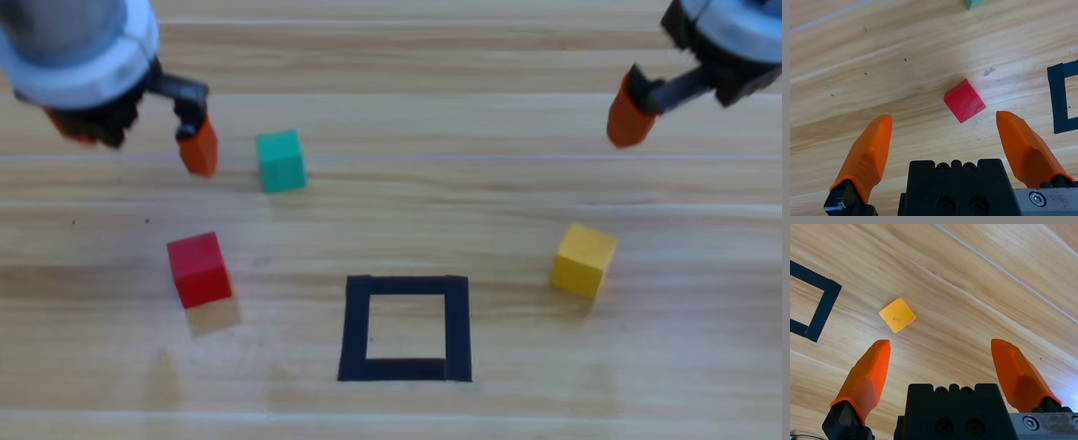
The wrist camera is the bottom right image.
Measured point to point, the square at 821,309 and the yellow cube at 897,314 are 11.8 cm apart.
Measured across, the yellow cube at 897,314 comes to 4.5 cm.
